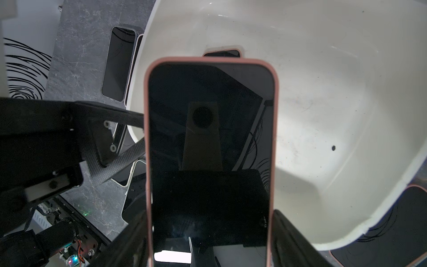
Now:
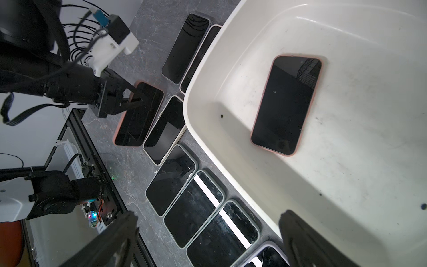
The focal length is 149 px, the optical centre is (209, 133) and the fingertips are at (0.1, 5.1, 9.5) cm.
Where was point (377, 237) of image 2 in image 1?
[310, 182]
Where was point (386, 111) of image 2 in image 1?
[294, 82]
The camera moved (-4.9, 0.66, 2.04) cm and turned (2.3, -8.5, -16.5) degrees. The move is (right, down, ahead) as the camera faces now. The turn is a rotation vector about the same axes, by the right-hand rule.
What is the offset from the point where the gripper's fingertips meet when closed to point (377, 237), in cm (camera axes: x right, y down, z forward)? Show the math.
Same point in image 1: (310, 182)
Lens distortion: small
With the camera's turn undone = (310, 182) rotated by (-2.3, 8.5, 16.5) degrees = (326, 229)
Disparity in x = 326 - 377 = -51 px
Pixels from centre = 326 - 209 = 117 px
Depth = (focal length * move right - pixels from centre * move ahead) / disparity = (149 * (-4.9) - 117 * 2.04) / (-51) = (-730.1 - 238.68) / (-51) = -968.78 / (-51) = 19.0 cm
Right of the camera: about 21.5 cm
Down from the camera: about 12.3 cm
Offset = (right, down, depth) - fingertips = (21.5, 12.3, 19.0) - (0.1, 5.1, 9.5) = (21.4, 7.2, 9.5) cm
Between the fingers? no
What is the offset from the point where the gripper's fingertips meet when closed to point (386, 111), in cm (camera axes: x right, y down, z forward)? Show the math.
Same point in image 1: (294, 82)
Lens distortion: small
With the camera's turn undone = (294, 82) rotated by (-2.3, 8.5, 16.5) degrees = (337, 115)
Disparity in x = 337 - 386 = -49 px
Pixels from centre = 337 - 209 = 128 px
Depth = (focal length * move right - pixels from centre * move ahead) / disparity = (149 * (-4.9) - 128 * 2.04) / (-49) = (-730.1 - 261.12) / (-49) = -991.22 / (-49) = 20.2 cm
Right of the camera: about 24.1 cm
Down from the camera: about -2.7 cm
Offset = (right, down, depth) - fingertips = (24.1, -2.7, 20.2) - (0.1, 5.1, 9.5) = (24.0, -7.8, 10.7) cm
Between the fingers? no
